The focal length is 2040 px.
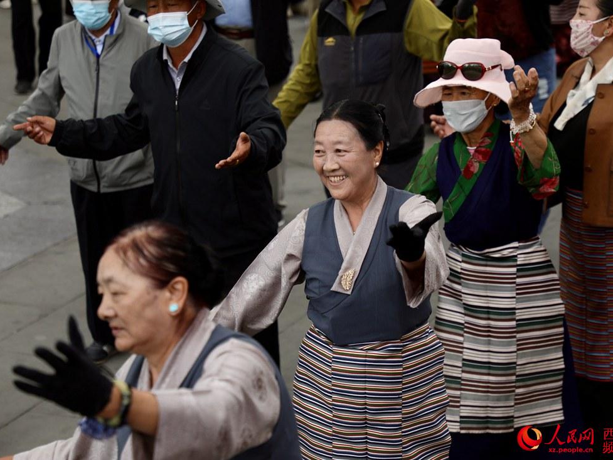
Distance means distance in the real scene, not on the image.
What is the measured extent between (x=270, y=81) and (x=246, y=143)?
5.13m

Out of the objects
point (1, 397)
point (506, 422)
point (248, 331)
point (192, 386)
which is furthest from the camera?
point (1, 397)

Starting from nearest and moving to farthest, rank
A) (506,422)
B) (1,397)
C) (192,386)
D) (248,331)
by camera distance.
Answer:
1. (192,386)
2. (248,331)
3. (506,422)
4. (1,397)

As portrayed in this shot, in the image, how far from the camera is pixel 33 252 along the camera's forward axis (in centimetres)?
1329

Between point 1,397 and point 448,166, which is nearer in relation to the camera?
point 448,166

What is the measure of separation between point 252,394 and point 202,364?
0.17 metres

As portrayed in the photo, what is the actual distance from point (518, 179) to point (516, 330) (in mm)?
731

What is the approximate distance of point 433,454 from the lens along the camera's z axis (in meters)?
6.76

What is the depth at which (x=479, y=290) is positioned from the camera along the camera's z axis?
25.7ft

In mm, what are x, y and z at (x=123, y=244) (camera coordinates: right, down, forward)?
(-414, 33, 4592)

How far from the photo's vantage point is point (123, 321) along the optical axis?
449 centimetres

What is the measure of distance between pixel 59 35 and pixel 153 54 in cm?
160

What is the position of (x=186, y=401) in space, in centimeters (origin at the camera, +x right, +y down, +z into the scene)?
(-25, 35, 419)

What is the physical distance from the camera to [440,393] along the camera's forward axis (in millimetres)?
6761

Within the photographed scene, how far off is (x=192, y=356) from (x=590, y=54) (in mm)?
4329

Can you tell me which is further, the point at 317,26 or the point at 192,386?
the point at 317,26

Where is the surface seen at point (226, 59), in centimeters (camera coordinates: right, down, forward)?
(-33, -71, 844)

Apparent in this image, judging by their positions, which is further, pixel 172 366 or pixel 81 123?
pixel 81 123

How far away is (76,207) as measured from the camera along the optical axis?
10.5 metres

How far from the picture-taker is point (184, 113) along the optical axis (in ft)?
27.5

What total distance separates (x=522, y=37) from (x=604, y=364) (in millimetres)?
3550

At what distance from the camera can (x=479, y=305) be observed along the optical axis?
7.85 m

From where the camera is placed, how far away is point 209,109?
8.38 metres
